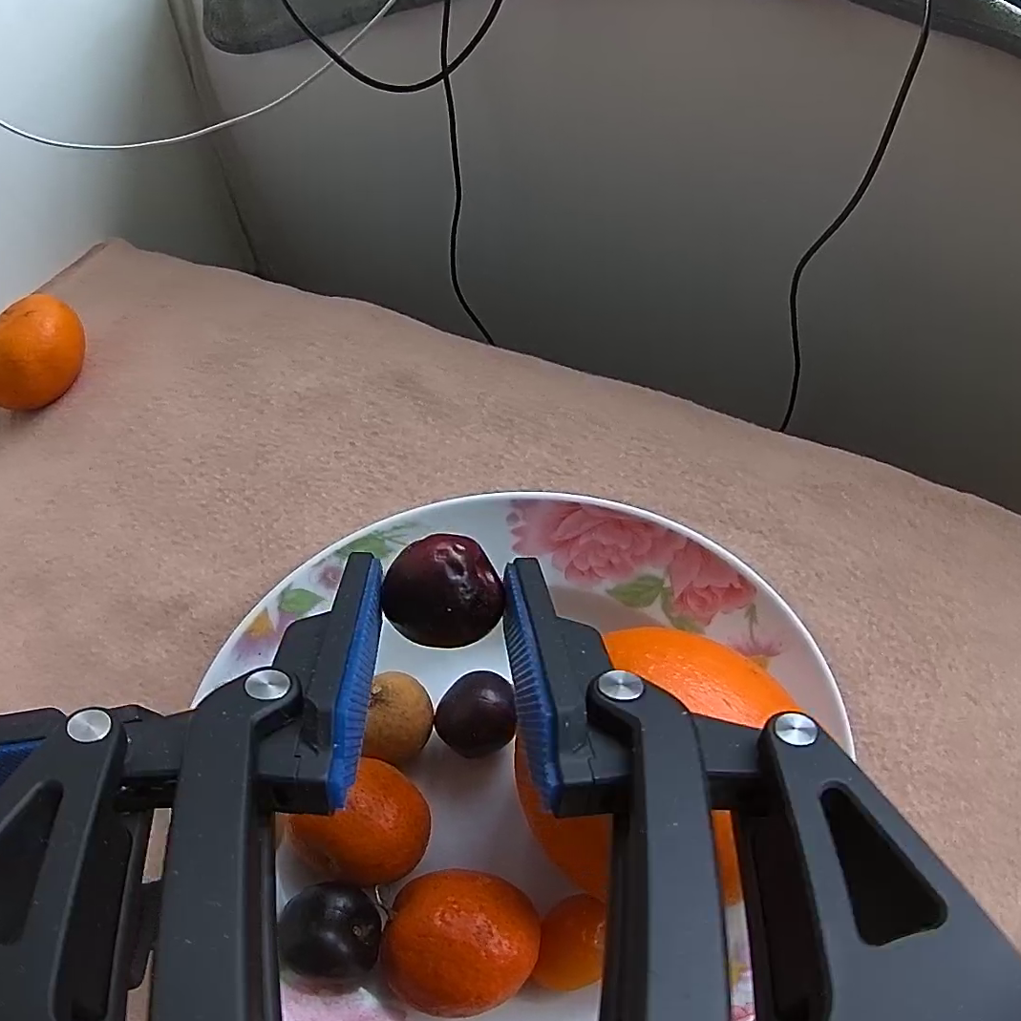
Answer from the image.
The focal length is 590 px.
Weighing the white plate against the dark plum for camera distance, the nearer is the dark plum.
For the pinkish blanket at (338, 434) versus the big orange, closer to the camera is the big orange.
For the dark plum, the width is 24 millimetres.
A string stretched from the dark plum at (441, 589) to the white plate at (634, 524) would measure 78 millimetres.
